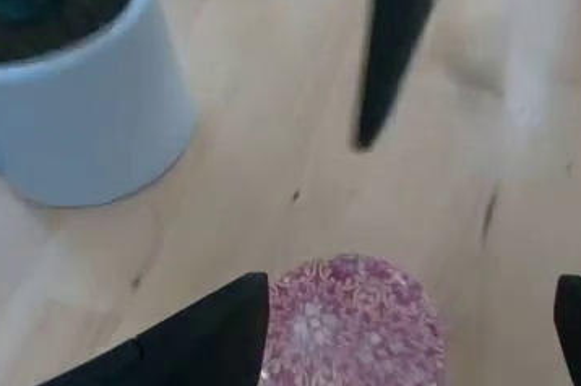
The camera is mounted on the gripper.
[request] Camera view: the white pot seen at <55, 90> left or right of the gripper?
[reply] left
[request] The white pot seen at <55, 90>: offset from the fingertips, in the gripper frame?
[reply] left 12.3 cm, up 2.9 cm, forward 9.5 cm
